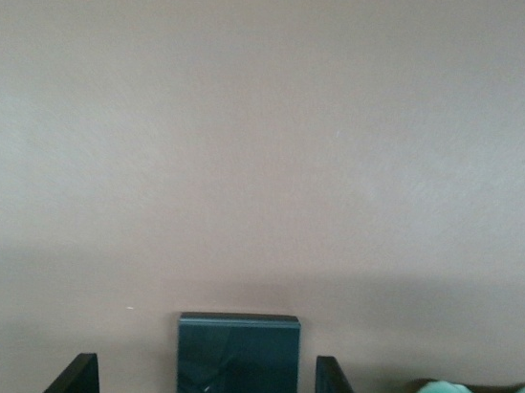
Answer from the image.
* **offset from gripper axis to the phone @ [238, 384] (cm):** right 1.4, then down 3.8
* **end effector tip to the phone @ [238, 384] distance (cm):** 6.4
